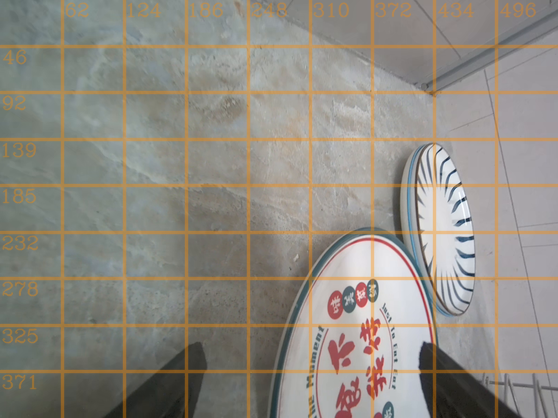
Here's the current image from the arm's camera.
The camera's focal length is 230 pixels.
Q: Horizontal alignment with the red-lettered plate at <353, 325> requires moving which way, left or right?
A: Right
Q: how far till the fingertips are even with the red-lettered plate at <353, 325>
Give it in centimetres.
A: 6.5 centimeters
